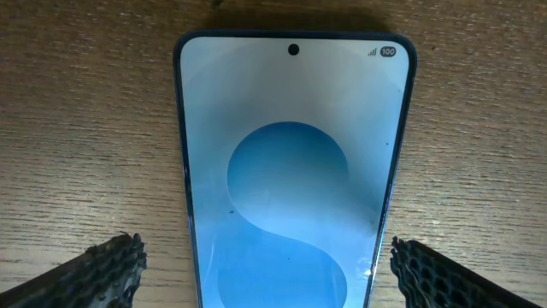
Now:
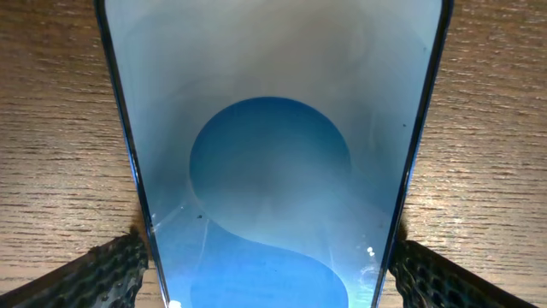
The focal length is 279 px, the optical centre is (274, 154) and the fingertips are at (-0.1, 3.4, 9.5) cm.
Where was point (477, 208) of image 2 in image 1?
[449, 211]
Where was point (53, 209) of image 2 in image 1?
[114, 205]
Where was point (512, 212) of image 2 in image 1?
[478, 215]
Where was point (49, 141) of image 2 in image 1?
[119, 151]
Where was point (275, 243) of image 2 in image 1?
[289, 235]
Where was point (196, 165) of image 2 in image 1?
[232, 171]
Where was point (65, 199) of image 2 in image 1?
[125, 197]
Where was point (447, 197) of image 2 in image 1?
[425, 201]
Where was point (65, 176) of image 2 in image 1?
[127, 178]
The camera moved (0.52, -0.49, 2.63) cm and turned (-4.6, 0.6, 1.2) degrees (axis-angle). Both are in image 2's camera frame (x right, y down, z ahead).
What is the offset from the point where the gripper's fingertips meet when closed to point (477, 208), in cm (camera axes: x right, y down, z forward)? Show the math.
In image 1: (449, 211)
Lens distortion: small
With the camera's turn undone = (449, 211) rotated by (4.6, -0.6, -1.2) degrees = (444, 184)
Parallax in x = 444 - 477 = -33 px
Pixels from centre = 444 - 274 = 170 px
Depth = (focal length × move right - pixels from centre × move ahead) / parallax = (279 × 0.52 - 170 × 2.63) / (-33) = (145.08 - 447.1) / (-33) = -302.02 / (-33) = 9.2 cm
Right of the camera = (x - centre x) × depth / focal length = (477 - 274) × 9.2 / 279 = 6.7 cm
Down from the camera = (y - centre y) × depth / focal length = (208 - 154) × 9.2 / 279 = 1.8 cm
From the fingertips = (right, down, depth) - fingertips = (6.7, 1.8, 9.2) - (-0.1, 3.4, 9.5) = (6.8, -1.6, -0.3) cm
Between the fingers? no
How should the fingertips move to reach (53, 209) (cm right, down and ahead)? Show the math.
In image 1: (114, 205)
Lens distortion: small
With the camera's turn undone = (114, 205) rotated by (4.6, -0.6, -1.2) degrees = (113, 186)
Parallax in x = 113 - 53 = 60 px
Pixels from centre = 113 - 274 = -161 px
Depth = (focal length × move right - pixels from centre × move ahead) / parallax = (279 × 0.52 - (-161) × 2.63) / 60 = (145.08 - (-423.43)) / 60 = 568.51 / 60 = 9.5 cm
Right of the camera = (x - centre x) × depth / focal length = (53 - 274) × 9.5 / 279 = -7.5 cm
Down from the camera = (y - centre y) × depth / focal length = (209 - 154) × 9.5 / 279 = 1.9 cm
From the fingertips = (right, down, depth) - fingertips = (-7.5, 1.9, 9.5) - (-0.1, 3.4, 9.5) = (-7.4, -1.5, 0.0) cm
Between the fingers? no
